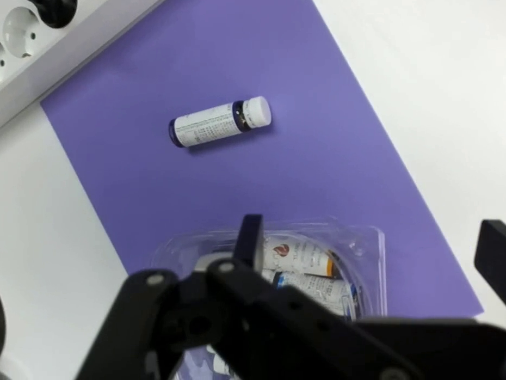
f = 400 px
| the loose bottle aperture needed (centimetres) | 2.4 |
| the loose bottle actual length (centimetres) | 8.1 |
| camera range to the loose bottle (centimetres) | 29.7 |
